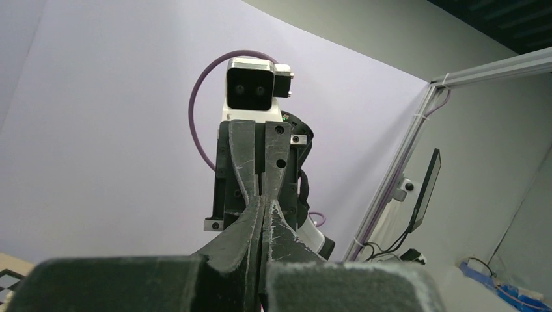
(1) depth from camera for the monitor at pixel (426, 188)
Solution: Looks like 66.3 cm.
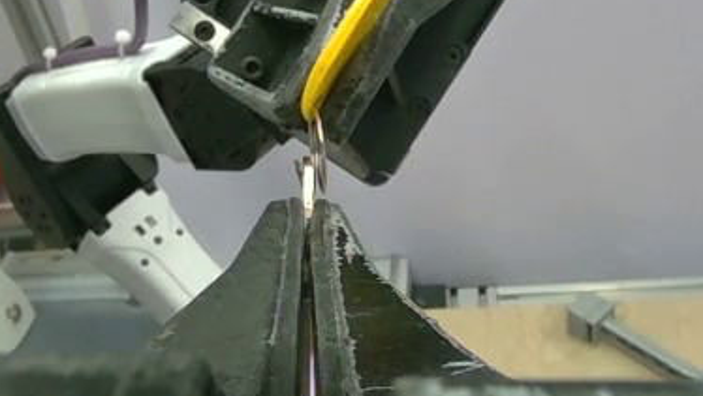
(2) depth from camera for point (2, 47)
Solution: Looks like 78.2 cm.
